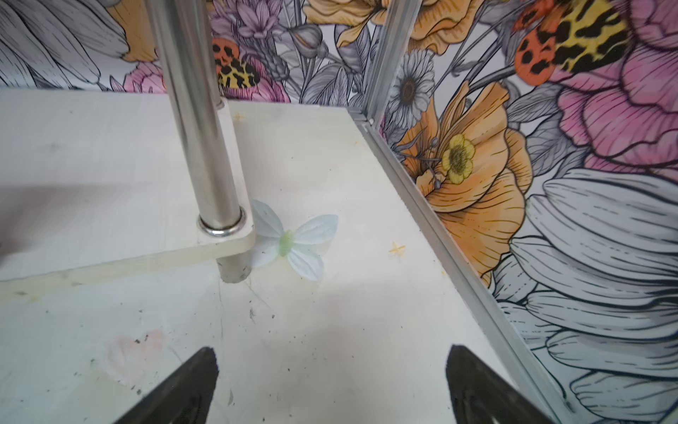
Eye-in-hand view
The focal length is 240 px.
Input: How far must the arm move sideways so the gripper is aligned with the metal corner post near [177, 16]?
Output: 5.2 cm to the left.
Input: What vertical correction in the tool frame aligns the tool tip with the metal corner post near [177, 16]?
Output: 11.0 cm up.
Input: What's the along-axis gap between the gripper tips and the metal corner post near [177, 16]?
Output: 4.2 cm.
